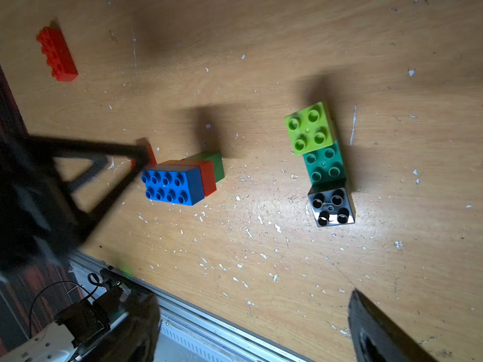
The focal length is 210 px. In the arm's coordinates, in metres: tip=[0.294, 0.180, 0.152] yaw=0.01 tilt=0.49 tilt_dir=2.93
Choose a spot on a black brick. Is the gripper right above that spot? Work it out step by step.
Black brick: pixel (331, 207)
Where the gripper would land: (315, 190)
Error right in the image ≈ 0.020 m
Error up in the image ≈ 0.003 m
Image right, in the arm's axes = (cos(yaw), sin(yaw)) = (cos(0.01), sin(0.01)) = (1.000, 0.010)
Image up, in the arm's axes = (-sin(yaw), cos(yaw)) = (-0.010, 1.000)
Move = error right × image right + error up × image up = 0.020 × (1.000, 0.010) + 0.003 × (-0.010, 1.000) = (0.020, 0.003) m
New position = tip + move = (0.294, 0.180) + (0.020, 0.003) = (0.314, 0.183) m
Length of the move = √(0.020² + 0.003²) = 0.02022 m
Lined up (within 0.02 m)? 0.02022 ≥ 0.02, so no
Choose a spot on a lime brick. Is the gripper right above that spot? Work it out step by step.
Lime brick: pixel (310, 128)
Where the gripper would land: (315, 190)
Error right in the image ≈ -0.003 m
Error up in the image ≈ 0.062 m
Image right, in the arm's axes = (cos(yaw), sin(yaw)) = (cos(0.01), sin(0.01)) = (1.000, 0.010)
Image up, in the arm's axes = (-sin(yaw), cos(yaw)) = (-0.010, 1.000)
Move = error right × image right + error up × image up = -0.003 × (1.000, 0.010) + 0.062 × (-0.010, 1.000) = (-0.004, 0.062) m
New position = tip + move = (0.294, 0.180) + (-0.004, 0.062) = (0.290, 0.242) m
Length of the move = √((-0.004)² + 0.062²) = 0.062 m
Lined up (within 0.02 m)? 0.062 ≥ 0.02, so no
